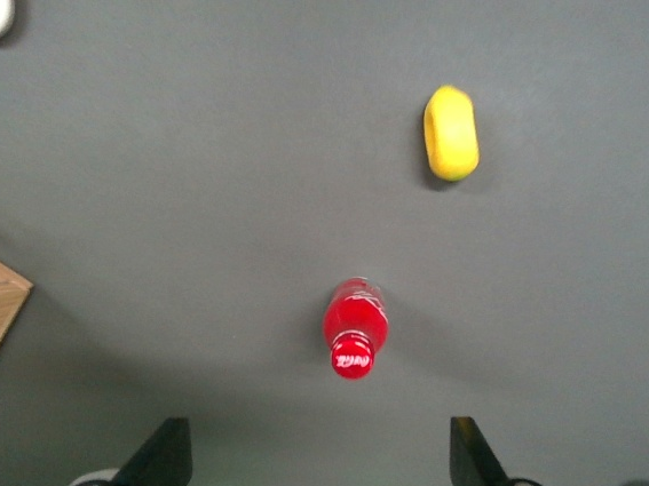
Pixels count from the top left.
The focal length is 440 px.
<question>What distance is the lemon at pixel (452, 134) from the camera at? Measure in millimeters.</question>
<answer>396 millimeters</answer>
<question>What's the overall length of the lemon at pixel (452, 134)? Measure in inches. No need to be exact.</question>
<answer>4 inches</answer>
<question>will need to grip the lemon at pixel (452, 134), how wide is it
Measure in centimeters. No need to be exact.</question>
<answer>5 centimeters</answer>
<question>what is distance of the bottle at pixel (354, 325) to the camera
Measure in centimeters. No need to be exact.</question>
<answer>30 centimeters</answer>
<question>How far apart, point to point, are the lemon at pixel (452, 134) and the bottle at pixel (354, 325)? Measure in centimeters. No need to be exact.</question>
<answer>21 centimeters</answer>
